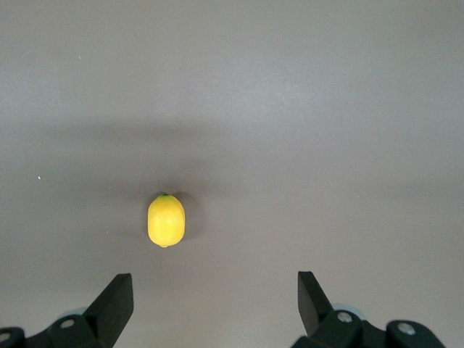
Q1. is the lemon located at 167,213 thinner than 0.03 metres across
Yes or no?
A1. no

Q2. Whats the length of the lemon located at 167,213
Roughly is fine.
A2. It's about 0.09 metres long.

